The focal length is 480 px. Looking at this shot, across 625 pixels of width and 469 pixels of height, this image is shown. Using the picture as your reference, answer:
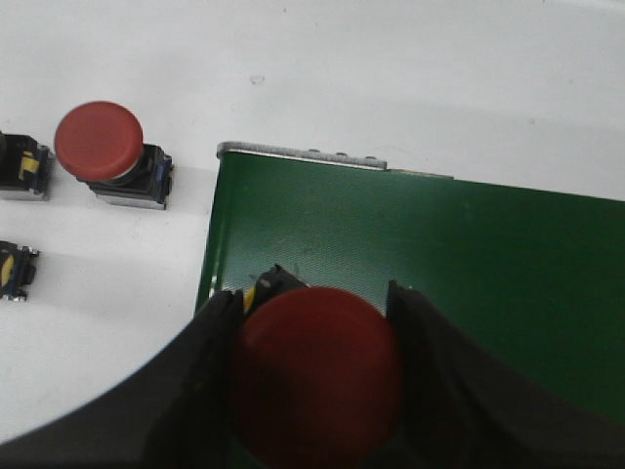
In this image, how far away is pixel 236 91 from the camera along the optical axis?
30.8 cm

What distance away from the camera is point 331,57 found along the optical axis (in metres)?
0.319

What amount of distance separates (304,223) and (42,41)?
221 millimetres

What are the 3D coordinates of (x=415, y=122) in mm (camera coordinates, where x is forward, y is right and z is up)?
(311, 66, 58)

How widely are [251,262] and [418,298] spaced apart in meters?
0.110

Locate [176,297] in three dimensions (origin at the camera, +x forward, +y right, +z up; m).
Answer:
(0.275, -0.078, -0.048)

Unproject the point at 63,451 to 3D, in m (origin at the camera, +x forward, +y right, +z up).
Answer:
(0.058, -0.030, -0.029)

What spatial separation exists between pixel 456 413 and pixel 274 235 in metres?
0.144

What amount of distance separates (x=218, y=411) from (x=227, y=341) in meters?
0.016

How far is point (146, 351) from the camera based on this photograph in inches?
10.48

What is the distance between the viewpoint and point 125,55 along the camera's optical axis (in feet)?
1.012

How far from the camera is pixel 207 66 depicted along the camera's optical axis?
31.0 cm

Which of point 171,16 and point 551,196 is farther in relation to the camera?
point 171,16

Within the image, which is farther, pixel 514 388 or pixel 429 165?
pixel 429 165

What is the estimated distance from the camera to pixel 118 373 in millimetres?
263

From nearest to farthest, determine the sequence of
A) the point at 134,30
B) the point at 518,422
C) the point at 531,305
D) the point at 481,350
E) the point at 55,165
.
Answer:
1. the point at 518,422
2. the point at 481,350
3. the point at 531,305
4. the point at 55,165
5. the point at 134,30

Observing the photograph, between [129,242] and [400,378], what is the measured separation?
21.6 centimetres

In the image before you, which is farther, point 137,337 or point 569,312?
point 137,337

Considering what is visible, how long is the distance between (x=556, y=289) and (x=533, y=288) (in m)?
0.010

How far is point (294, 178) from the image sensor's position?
222 millimetres

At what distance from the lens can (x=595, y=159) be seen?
0.314 meters

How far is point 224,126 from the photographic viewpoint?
0.301 m

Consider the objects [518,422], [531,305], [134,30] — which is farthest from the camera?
[134,30]
